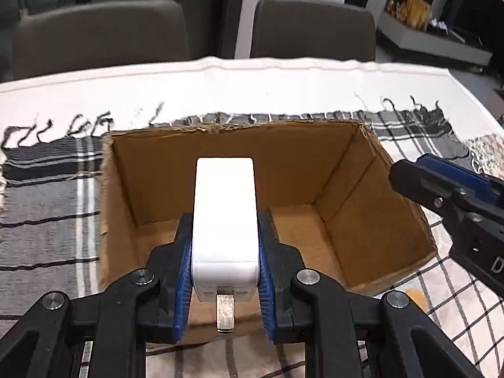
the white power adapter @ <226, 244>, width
My estimate is 2 cm.

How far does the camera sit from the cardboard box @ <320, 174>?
Approximately 31 cm.

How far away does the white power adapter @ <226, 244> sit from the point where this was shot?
Its depth is about 9 cm.

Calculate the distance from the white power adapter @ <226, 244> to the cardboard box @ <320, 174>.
That's roughly 24 cm.

